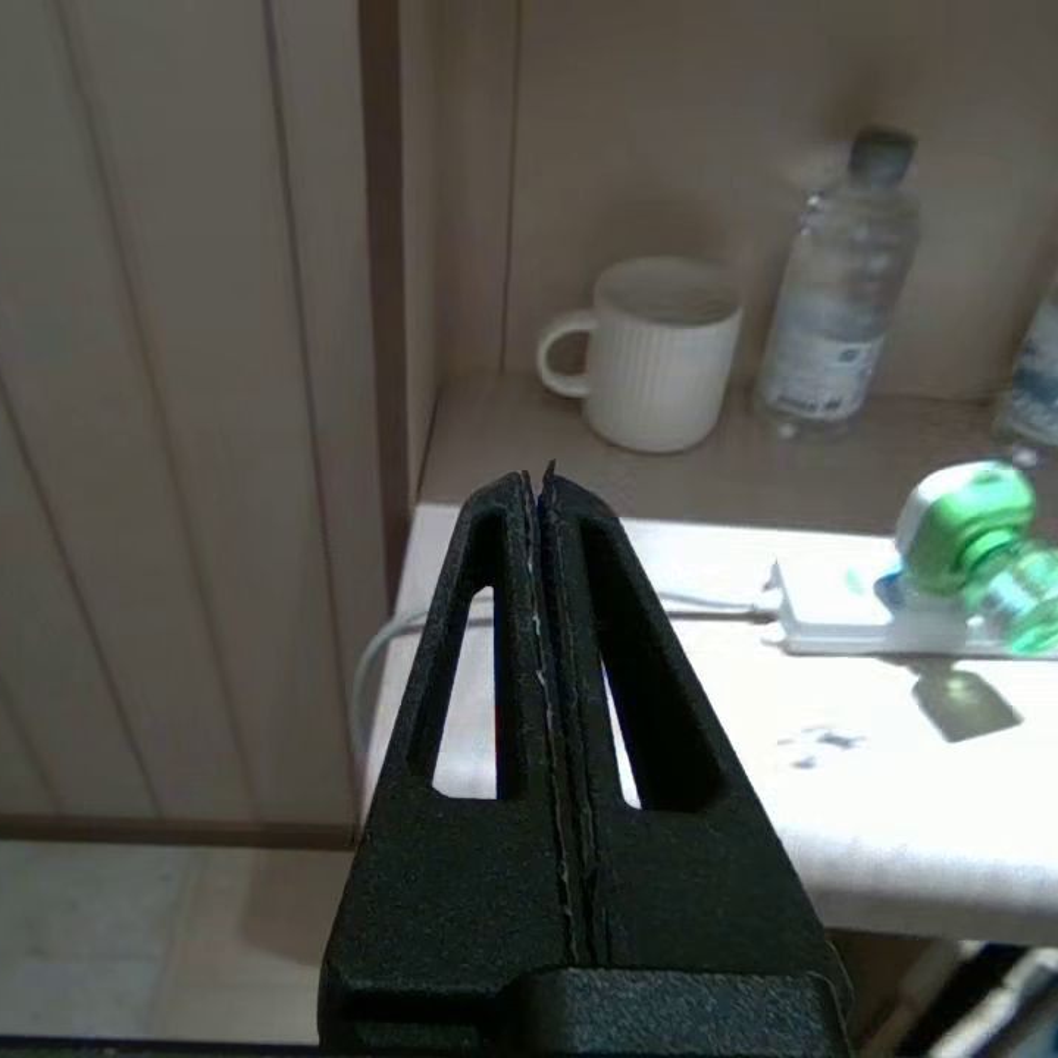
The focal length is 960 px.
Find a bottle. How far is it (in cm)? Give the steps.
Position in the image: (855, 244)
Edge pixels: (797, 432), (891, 129)
Size in pixels = sqrt((891 - 797)^2 + (432 - 129)^2) = 317 px
Physical size ≈ 18.2 cm
Depth = focal length * physical size / size in pixels = 960 * 18.2 / 317 = 55.1 cm
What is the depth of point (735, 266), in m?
0.62
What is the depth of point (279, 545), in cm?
85.4
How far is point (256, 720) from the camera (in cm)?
103.1
